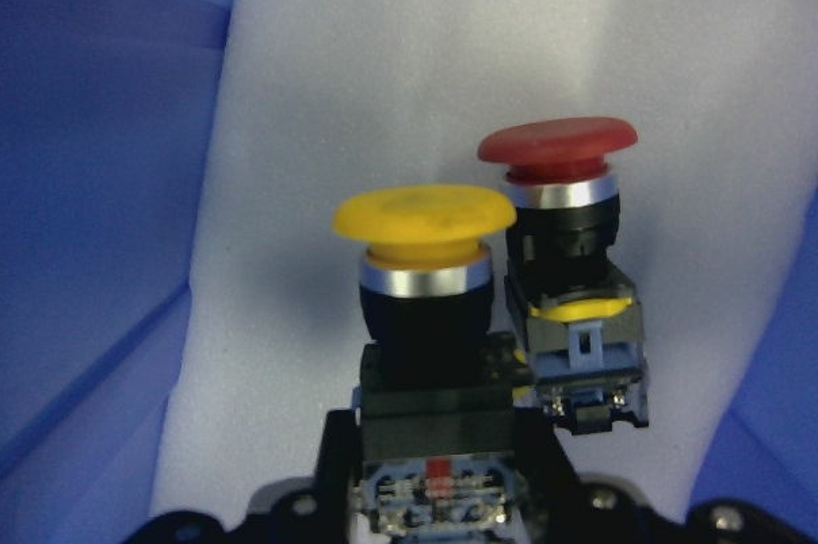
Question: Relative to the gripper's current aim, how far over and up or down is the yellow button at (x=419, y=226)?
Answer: Left by 0.5 cm, up by 5.9 cm.

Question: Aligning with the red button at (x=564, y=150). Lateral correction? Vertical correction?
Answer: Right by 2.9 cm, up by 7.5 cm.

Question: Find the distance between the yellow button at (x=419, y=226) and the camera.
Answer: 13.4 cm.

